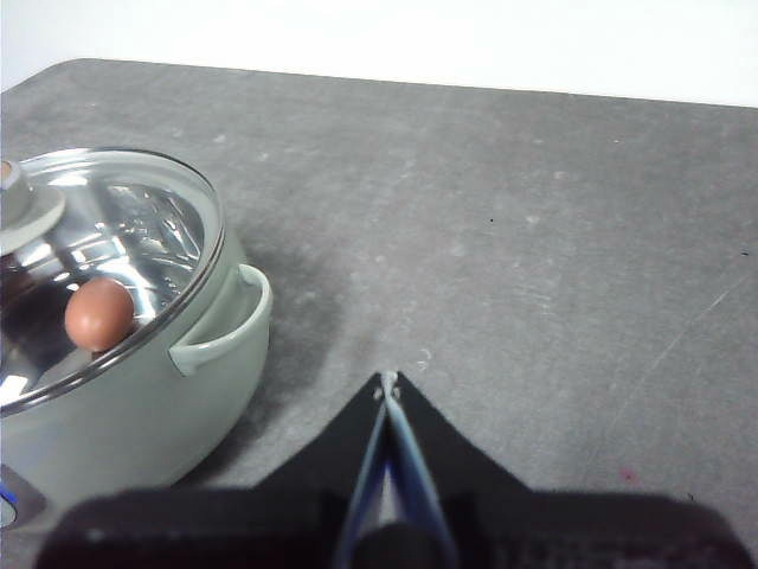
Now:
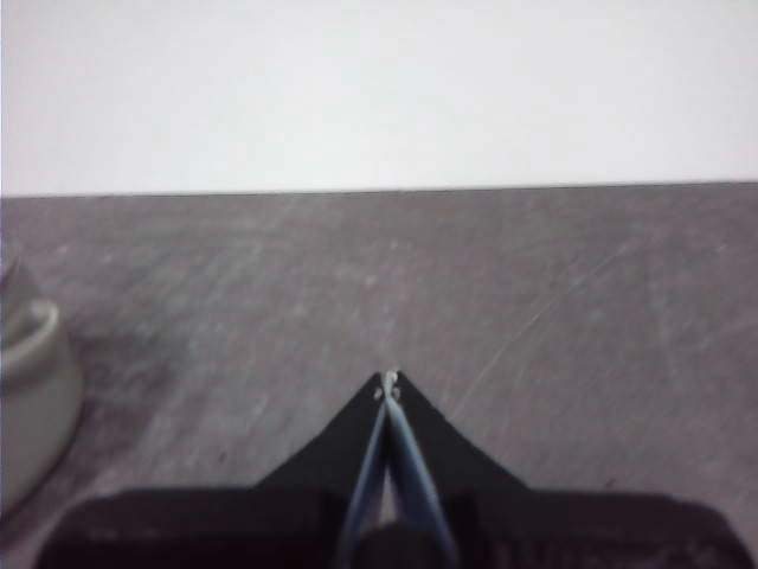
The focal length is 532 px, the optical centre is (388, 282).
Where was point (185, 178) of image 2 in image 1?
[331, 59]
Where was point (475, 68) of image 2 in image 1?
out of view
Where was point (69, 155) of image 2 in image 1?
[216, 24]
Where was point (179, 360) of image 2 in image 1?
[344, 293]
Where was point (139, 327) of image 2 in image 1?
[303, 248]
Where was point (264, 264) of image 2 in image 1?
[419, 184]
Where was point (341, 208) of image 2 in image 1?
[499, 113]
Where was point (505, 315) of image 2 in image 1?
[686, 290]
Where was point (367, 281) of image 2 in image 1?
[530, 221]
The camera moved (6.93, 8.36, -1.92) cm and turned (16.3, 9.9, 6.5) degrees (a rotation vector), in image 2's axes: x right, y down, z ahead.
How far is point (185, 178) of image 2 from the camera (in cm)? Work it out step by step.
Same point in image 1: (331, 59)
Lens distortion: small
Without the rotation = (331, 59) rotated by (-16.3, -9.9, -6.5) degrees = (227, 230)
Disparity in y = 230 - 178 = 52 px
Pixels from centre = 230 - 282 = -52 px
Depth = (focal length * move down - pixels from centre * move ahead) / disparity = (532 * 8.36 - (-52) * (-1.92)) / 52 = (4447.52 - 99.84) / 52 = 4347.68 / 52 = 83.6 cm
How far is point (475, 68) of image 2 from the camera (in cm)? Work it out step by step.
Same point in image 1: out of view, so can't triangulate
Depth: about 70.4 cm
